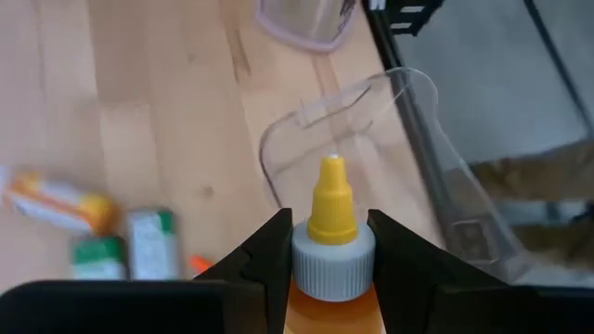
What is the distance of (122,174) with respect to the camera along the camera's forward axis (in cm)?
29.0

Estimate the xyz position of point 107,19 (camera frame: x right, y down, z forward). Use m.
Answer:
(-0.215, -0.169, 0.332)

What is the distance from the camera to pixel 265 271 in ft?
0.207

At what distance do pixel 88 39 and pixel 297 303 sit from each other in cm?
37.2

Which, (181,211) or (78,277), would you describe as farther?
(181,211)

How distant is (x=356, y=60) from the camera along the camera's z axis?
388 mm

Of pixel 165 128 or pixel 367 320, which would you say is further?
pixel 165 128

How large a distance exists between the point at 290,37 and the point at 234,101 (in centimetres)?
11.2

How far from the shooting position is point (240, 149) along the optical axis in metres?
0.322

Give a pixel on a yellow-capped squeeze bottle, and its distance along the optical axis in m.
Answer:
(331, 243), 0.084 m

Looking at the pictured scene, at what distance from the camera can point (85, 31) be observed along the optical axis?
12.70 inches

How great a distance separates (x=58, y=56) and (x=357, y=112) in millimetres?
330

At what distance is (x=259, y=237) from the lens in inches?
3.14

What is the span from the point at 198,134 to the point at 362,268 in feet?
0.895

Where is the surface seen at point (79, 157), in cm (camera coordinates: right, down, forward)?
(-21.2, -1.3, 28.7)

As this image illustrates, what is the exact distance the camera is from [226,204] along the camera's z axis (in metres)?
0.303

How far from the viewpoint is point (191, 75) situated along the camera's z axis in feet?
1.095

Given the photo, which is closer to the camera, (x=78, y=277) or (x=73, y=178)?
(x=78, y=277)
